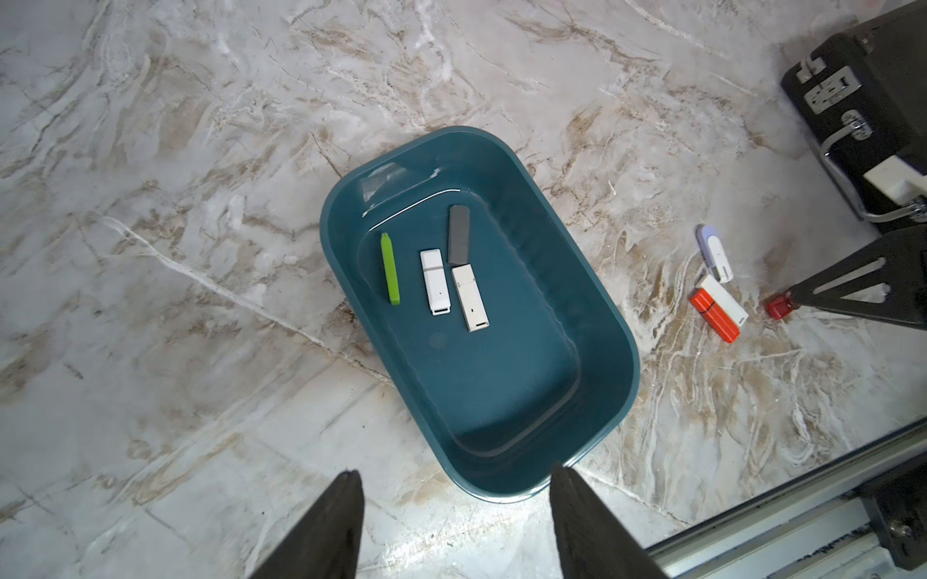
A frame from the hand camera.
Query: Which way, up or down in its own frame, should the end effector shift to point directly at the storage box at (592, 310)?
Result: down
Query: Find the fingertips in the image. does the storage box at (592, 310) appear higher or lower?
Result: higher
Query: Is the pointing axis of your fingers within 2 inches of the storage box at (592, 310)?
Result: no
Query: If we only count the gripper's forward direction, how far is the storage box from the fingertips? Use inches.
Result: 6.6 inches
